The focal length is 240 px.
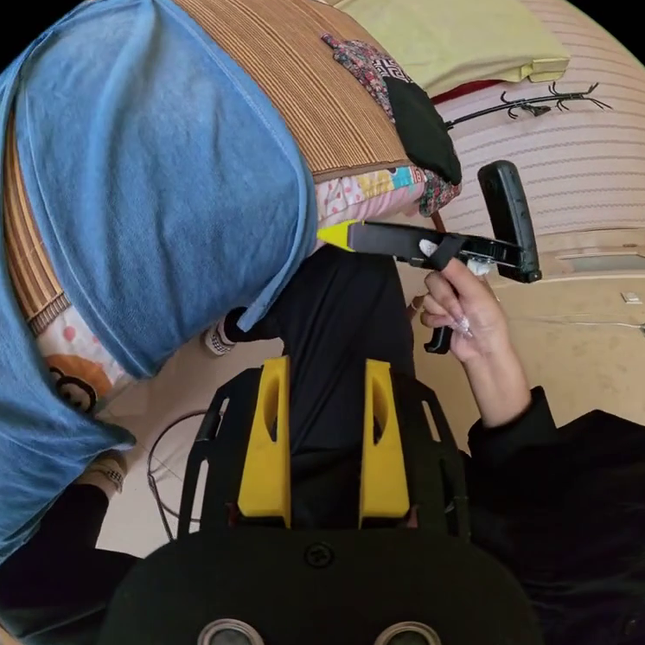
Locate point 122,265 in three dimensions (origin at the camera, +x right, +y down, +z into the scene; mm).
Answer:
(-126, -42, 125)

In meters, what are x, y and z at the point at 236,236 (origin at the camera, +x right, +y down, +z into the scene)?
(-0.070, -0.072, 0.191)

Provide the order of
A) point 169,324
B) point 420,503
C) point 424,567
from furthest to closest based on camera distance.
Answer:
point 169,324 → point 420,503 → point 424,567

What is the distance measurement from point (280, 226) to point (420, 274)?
1610mm

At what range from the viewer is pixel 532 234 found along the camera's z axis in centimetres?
17.2

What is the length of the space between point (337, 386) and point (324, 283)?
134 mm

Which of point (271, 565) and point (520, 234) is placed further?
point (520, 234)

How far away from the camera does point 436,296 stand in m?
0.214

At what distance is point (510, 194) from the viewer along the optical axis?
0.547 feet

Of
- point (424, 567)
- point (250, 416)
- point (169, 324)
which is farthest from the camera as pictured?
point (169, 324)

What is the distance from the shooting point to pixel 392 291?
0.332 meters

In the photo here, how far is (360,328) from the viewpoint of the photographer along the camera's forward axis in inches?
12.24

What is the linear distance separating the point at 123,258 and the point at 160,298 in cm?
3.9

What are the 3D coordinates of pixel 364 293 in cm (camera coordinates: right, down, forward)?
(5.5, -3.9, 32.1)

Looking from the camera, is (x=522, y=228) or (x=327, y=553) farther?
(x=522, y=228)

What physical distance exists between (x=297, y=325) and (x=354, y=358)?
8.8 centimetres

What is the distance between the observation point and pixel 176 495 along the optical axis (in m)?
0.590

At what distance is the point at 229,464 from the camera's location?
0.217 ft

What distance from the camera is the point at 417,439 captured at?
0.246 ft

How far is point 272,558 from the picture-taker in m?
0.036

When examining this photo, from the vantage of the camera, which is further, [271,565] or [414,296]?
[414,296]

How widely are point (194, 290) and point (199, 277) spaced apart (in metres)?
0.011

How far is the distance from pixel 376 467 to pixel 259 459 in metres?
0.038
